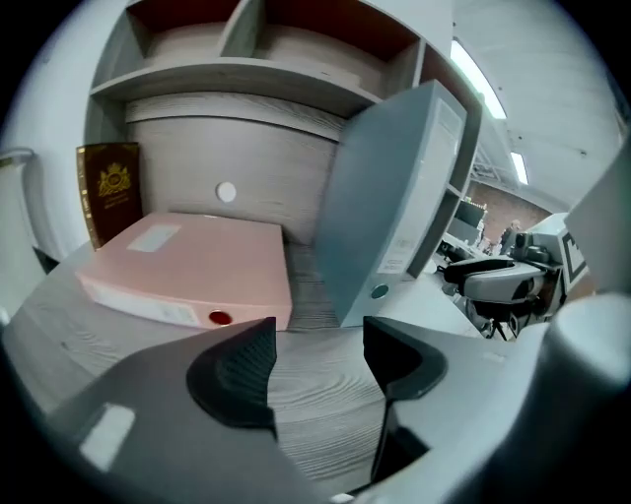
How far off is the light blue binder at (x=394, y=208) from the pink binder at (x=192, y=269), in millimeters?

247 millimeters

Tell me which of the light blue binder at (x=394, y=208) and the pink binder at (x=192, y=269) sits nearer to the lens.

the light blue binder

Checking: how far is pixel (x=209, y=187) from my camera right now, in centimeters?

28.8 centimeters

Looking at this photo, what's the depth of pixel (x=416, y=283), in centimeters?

39.1 centimeters

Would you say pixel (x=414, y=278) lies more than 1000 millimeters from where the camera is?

no

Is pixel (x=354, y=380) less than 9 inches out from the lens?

yes

